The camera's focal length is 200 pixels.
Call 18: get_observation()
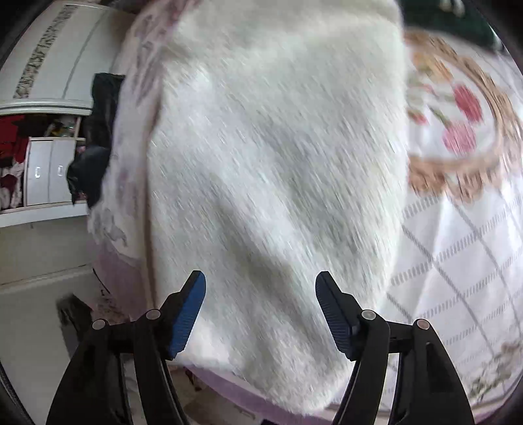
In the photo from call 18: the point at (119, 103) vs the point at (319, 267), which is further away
point at (119, 103)

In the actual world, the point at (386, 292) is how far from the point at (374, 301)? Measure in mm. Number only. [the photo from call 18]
17

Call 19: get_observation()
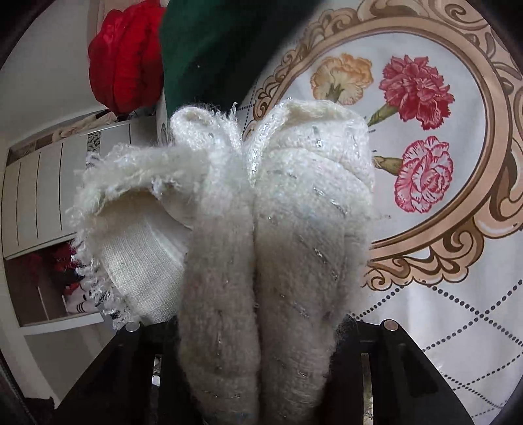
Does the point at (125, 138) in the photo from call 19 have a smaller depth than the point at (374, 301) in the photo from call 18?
no

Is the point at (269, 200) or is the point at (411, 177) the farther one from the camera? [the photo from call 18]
point at (269, 200)

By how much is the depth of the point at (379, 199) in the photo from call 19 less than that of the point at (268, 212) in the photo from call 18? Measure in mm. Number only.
100

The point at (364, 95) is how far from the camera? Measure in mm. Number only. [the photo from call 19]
98

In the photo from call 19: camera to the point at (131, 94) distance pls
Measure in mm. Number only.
611

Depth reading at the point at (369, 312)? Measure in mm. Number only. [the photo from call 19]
140

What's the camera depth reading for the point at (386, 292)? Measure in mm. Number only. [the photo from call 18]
169

